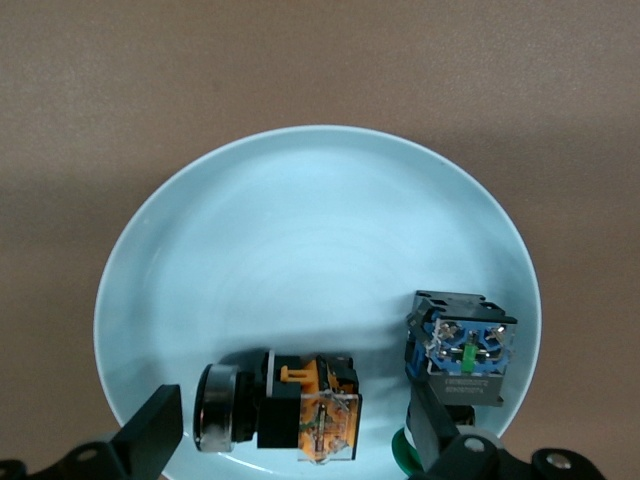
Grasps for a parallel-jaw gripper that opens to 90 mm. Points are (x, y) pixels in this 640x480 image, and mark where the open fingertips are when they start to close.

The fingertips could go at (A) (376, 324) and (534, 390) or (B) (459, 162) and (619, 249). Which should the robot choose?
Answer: A

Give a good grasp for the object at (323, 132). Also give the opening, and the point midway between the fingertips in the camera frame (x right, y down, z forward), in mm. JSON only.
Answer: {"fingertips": [[409, 387], [424, 279]], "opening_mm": 53, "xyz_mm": [42, 41, 174]}

